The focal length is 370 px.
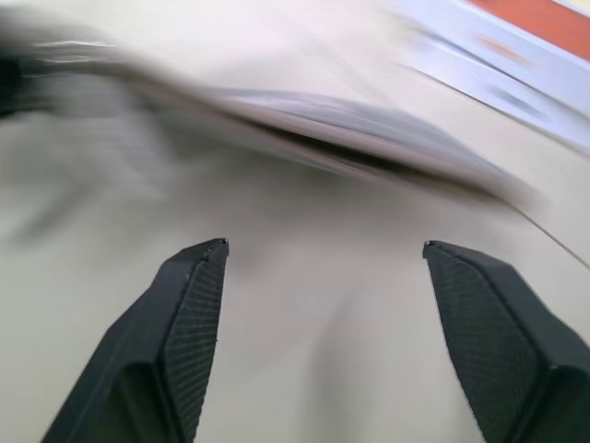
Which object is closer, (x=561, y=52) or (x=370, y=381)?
(x=370, y=381)

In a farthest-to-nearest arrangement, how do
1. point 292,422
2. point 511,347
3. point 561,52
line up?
point 561,52 > point 292,422 > point 511,347

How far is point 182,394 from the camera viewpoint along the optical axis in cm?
6.5

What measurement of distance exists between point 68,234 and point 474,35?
0.300 m

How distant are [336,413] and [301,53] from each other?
0.263 m

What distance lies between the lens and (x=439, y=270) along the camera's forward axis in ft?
0.310

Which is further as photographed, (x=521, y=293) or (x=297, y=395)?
(x=297, y=395)

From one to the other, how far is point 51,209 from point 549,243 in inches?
10.94

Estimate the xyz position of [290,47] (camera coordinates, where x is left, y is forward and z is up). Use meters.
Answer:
(0.000, 0.300, 0.144)

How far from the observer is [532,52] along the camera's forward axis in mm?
256

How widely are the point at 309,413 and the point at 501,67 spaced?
27.5 centimetres

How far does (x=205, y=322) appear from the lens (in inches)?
3.05

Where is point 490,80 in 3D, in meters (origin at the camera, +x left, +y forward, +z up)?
(-0.156, 0.280, 0.109)

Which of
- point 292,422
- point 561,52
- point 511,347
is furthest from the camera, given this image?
point 561,52

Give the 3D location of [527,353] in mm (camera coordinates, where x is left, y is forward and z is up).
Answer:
(-39, 59, -22)

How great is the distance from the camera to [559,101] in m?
0.264

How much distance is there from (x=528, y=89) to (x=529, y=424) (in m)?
0.283

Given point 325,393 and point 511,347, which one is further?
point 325,393

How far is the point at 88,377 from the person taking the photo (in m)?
0.056

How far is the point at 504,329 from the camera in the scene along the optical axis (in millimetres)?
65

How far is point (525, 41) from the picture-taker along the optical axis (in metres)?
0.255

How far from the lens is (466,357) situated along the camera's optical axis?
77 millimetres
